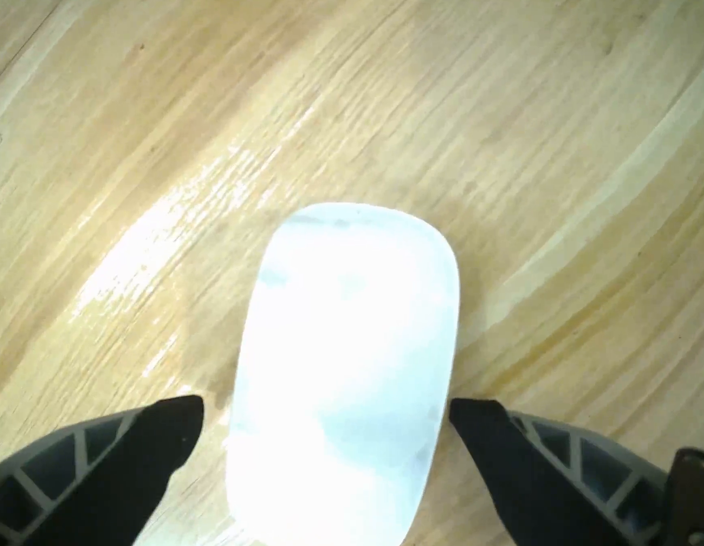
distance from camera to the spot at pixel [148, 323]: 12.3 cm
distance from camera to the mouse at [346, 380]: 10.4 cm
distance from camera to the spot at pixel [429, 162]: 11.9 cm
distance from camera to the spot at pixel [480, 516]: 12.0 cm
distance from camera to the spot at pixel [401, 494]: 10.7 cm
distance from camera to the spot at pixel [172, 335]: 12.3 cm
